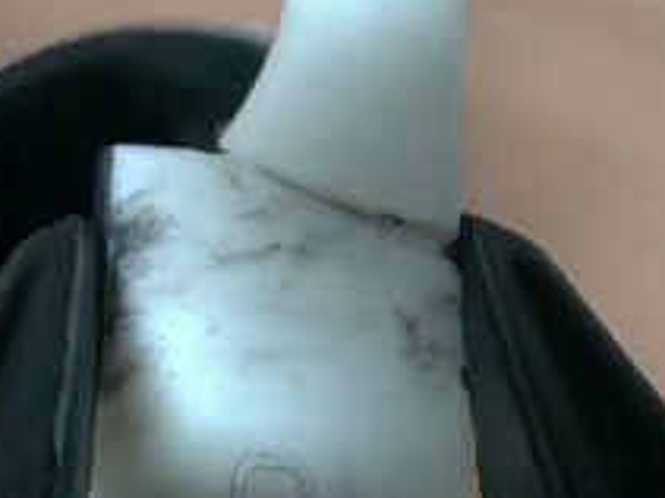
Estimate the camera's range to point (376, 143). (Unit: millimeters) A rough figure will do. Say it as you would aloud. Answer: One hundred thirty-five millimetres
Does point (335, 102) fall at a range of less than 60 millimetres from the camera? Answer: No
Please estimate how far point (518, 171) lies from point (376, 143). (Unit: millimeters) A rough figure will do. Say it as you would aloud. Answer: Four hundred twenty-two millimetres
Depth reading at point (638, 162)? (Unit: millimeters) A rough figure will do. Say it as you would aloud. Answer: Five hundred fifty-seven millimetres
please estimate depth for point (48, 20)
(Unit: millimeters) A rough figure will do. Say it as you would aloud. Answer: Six hundred one millimetres
Is point (256, 203) in front of point (518, 171), as seen from the camera? Answer: Yes
Say the depth of point (515, 111). (Unit: millimeters) A rough figure will do. Say it as you would aloud. Answer: Five hundred seventy-two millimetres
